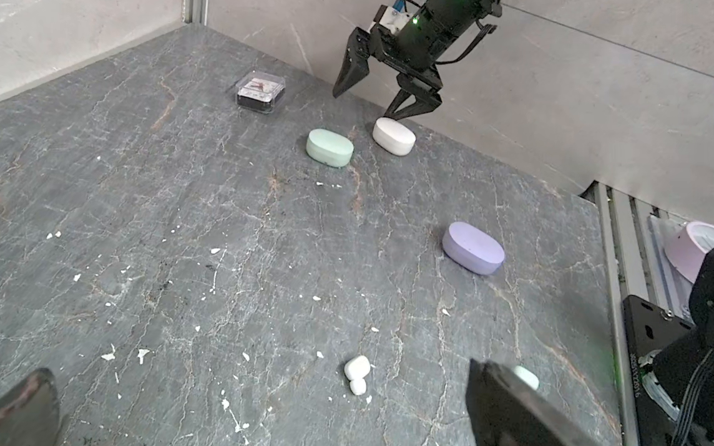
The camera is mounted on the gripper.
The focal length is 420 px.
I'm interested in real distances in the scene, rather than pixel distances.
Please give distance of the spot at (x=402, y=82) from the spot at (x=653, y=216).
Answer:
400mm
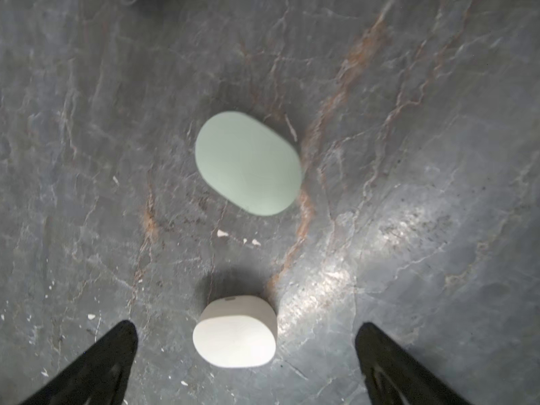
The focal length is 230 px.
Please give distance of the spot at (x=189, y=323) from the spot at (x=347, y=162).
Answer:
168mm
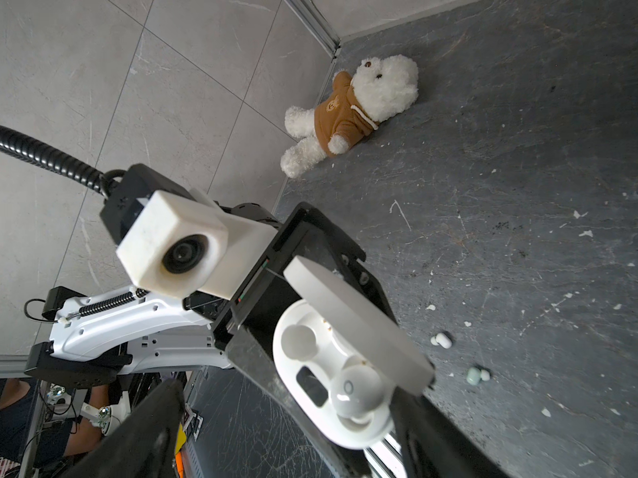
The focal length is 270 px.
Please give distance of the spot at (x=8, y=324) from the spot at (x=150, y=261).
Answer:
751mm
